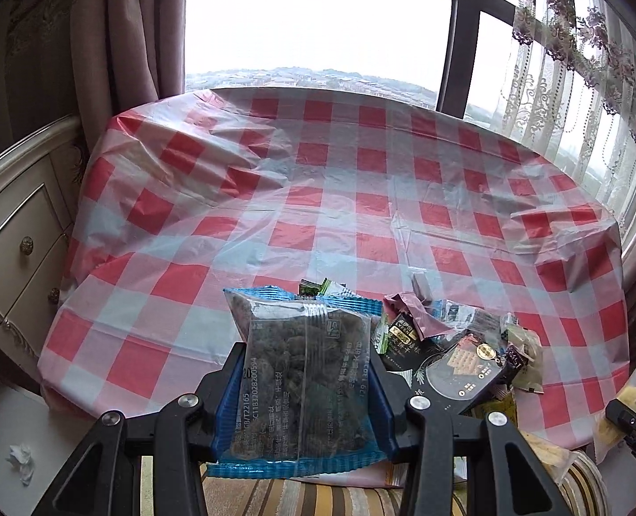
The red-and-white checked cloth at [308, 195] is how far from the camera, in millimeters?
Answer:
449 mm
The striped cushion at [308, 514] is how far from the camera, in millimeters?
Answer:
107 mm
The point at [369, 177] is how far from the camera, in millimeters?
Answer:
480 mm
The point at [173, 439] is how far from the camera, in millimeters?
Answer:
51 mm
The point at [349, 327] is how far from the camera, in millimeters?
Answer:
106 mm
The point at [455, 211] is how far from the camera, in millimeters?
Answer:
446 mm
